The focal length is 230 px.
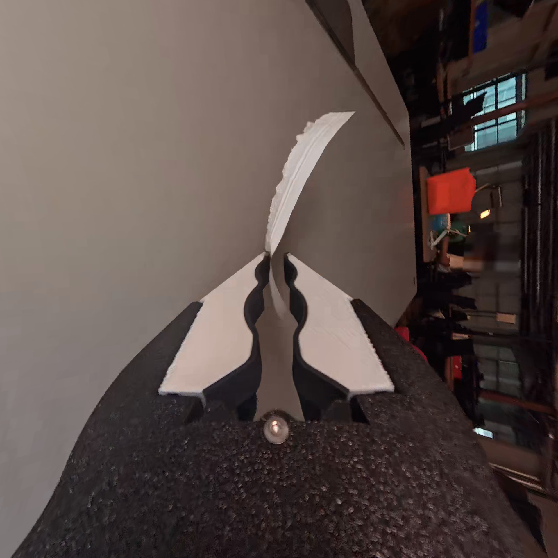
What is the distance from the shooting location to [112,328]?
0.128 meters

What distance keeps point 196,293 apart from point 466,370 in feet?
17.789

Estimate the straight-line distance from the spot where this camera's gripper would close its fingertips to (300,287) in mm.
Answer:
52

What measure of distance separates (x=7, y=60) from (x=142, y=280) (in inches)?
4.26

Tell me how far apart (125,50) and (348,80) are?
42.3cm

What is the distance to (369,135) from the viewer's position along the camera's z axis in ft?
1.679

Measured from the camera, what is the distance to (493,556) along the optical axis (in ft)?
0.120

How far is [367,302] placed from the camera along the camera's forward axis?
481 mm

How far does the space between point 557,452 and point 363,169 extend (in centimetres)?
727.6

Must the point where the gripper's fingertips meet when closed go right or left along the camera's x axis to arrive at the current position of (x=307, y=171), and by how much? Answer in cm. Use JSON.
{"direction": "right", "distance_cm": 1.9}

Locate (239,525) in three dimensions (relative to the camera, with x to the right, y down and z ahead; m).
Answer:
(-0.007, 0.041, 0.039)

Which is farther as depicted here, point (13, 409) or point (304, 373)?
point (13, 409)

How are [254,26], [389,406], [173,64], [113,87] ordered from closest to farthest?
[389,406]
[113,87]
[173,64]
[254,26]

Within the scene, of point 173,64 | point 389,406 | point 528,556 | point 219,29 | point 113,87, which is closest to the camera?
point 528,556

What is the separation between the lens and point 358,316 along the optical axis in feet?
0.289

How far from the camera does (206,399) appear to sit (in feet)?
0.205

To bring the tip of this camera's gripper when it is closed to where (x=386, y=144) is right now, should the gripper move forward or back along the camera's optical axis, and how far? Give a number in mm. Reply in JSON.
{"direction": "forward", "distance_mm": 481}

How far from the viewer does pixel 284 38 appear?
26.4 cm

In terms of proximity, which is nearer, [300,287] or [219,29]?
[300,287]

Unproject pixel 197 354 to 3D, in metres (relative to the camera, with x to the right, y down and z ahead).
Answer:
(-0.025, 0.024, 0.073)

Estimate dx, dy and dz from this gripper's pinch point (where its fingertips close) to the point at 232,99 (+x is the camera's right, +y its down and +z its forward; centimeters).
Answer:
(-4.0, -13.8, 4.7)

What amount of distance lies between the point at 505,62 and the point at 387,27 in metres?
2.464

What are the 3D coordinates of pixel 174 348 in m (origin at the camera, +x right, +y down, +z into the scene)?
(-0.034, 0.022, 0.075)

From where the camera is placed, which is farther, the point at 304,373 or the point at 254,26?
the point at 254,26

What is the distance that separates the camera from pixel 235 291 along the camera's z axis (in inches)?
3.99

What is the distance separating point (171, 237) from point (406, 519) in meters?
0.163

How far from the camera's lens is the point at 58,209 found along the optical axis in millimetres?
111
